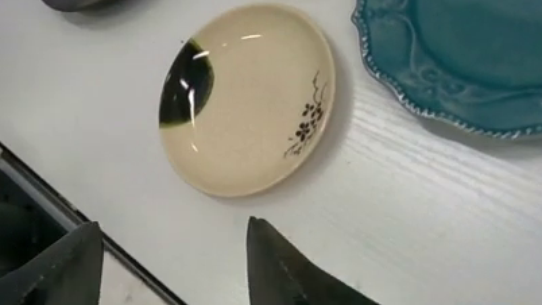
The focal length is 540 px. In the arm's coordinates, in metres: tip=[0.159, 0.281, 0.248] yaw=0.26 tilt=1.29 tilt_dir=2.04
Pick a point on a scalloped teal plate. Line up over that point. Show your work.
Scalloped teal plate: pixel (488, 14)
Where the gripper would land: (402, 298)
Error right in the image ≈ 0.078 m
Error up in the image ≈ 0.160 m
Image right, in the arm's axes = (cos(yaw), sin(yaw)) = (cos(0.26), sin(0.26)) = (0.966, 0.257)
Image up, in the arm's axes = (-sin(yaw), cos(yaw)) = (-0.257, 0.966)
Move = error right × image right + error up × image up = 0.078 × (0.966, 0.257) + 0.160 × (-0.257, 0.966) = (0.034, 0.175) m
New position = tip + move = (0.159, 0.281) + (0.034, 0.175) = (0.193, 0.456) m
Length of the move = √(0.034² + 0.175²) = 0.178 m
Lined up before the move (within 0.02 m)? 0.178 ≥ 0.02, so no
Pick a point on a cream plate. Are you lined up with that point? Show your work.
Cream plate: pixel (248, 88)
Where the gripper would land: (402, 298)
Error right in the image ≈ -0.091 m
Error up in the image ≈ 0.164 m
Image right, in the arm's axes = (cos(yaw), sin(yaw)) = (cos(0.26), sin(0.26)) = (0.966, 0.257)
Image up, in the arm's axes = (-sin(yaw), cos(yaw)) = (-0.257, 0.966)
Move = error right × image right + error up × image up = -0.091 × (0.966, 0.257) + 0.164 × (-0.257, 0.966) = (-0.130, 0.135) m
New position = tip + move = (0.159, 0.281) + (-0.130, 0.135) = (0.029, 0.416) m
Length of the move = √((-0.130)² + 0.135²) = 0.187 m
Lined up (within 0.02 m)? 0.187 ≥ 0.02, so no
